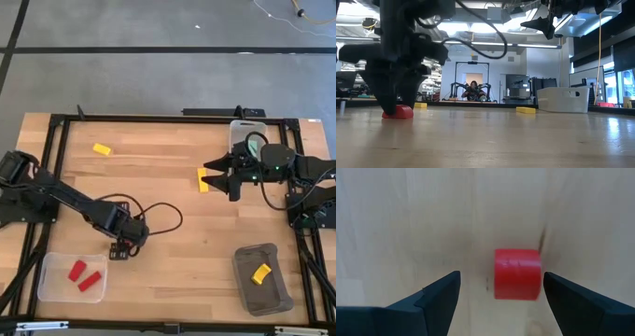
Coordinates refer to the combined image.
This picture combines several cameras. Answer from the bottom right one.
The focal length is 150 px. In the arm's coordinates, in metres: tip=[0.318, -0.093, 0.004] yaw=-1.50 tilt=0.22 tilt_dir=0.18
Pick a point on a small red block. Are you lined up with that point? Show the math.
Small red block: pixel (517, 274)
Going straight down, the gripper lands at: (501, 279)
Offset right in the picture: about 0.010 m
Offset up in the picture: about 0.005 m
Picture right, in the arm's axes = (cos(yaw), sin(yaw)) = (cos(-1.50), sin(-1.50)) = (0.071, -0.997)
Picture up, in the arm's axes = (-sin(yaw), cos(yaw)) = (0.997, 0.071)
Move = offset right * picture right + offset up * picture up = 0.010 * (0.071, -0.997) + 0.005 * (0.997, 0.071) = (0.006, -0.010) m
New position = tip + move = (0.318, -0.093) + (0.006, -0.010) = (0.324, -0.103) m
Distance to move = sqrt(0.006^2 + (-0.010)^2) = 0.012 m
Lined up (within 0.02 m)? 0.012 < 0.02, so yes
